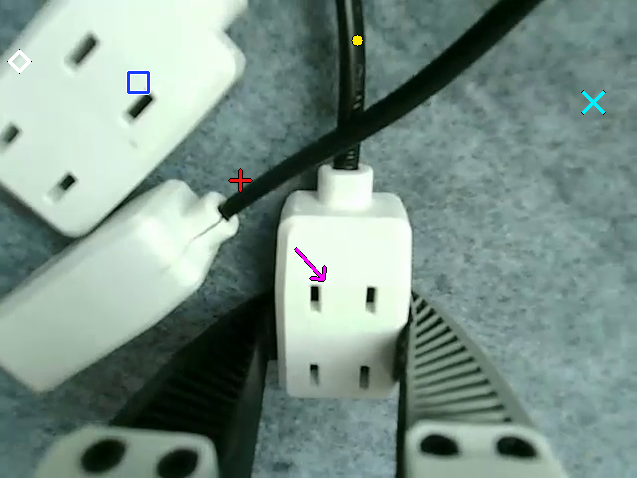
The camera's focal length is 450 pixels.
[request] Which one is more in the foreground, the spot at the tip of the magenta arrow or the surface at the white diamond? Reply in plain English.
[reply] Looks like the surface at the white diamond.
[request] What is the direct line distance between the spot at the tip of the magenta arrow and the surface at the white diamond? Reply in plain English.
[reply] It's about 6.5 cm.
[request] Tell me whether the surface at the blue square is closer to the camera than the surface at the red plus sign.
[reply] Yes.
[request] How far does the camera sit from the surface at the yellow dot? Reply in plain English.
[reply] Looks like 8.1 cm.
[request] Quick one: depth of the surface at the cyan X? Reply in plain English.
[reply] The surface at the cyan X sits about 8.9 cm away.
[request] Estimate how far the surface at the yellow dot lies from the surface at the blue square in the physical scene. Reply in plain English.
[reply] 3.9 cm or so.
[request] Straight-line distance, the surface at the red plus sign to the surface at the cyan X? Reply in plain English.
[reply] Somewhere around 7.4 cm.
